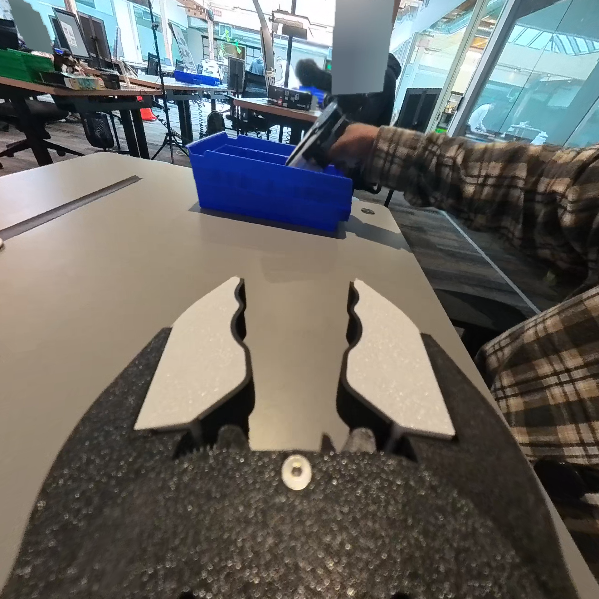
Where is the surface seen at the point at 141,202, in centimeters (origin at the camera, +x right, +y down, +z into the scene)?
(-28.8, -17.6, 45.8)

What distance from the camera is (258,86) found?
354.7 cm

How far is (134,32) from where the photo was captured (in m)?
4.79

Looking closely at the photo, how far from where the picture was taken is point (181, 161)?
313.1 centimetres

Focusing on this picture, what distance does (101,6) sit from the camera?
467.0cm

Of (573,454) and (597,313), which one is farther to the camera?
(597,313)

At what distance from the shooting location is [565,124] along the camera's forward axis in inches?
90.72

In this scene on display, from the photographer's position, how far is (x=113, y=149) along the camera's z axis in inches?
116.13

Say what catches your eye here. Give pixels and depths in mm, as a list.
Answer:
- grey table (129,275): 302 mm
- blue bin (269,191): 444 mm

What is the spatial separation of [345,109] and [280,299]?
351 millimetres

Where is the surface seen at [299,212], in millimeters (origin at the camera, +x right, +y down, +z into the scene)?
(0, -163, 470)

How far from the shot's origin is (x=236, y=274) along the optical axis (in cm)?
33.8

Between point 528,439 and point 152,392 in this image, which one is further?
point 528,439

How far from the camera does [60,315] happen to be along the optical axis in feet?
0.79

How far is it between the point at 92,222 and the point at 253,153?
36.4 centimetres

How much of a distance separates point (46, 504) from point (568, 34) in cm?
424.6

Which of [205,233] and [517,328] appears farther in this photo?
[205,233]

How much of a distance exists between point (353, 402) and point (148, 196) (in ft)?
1.84
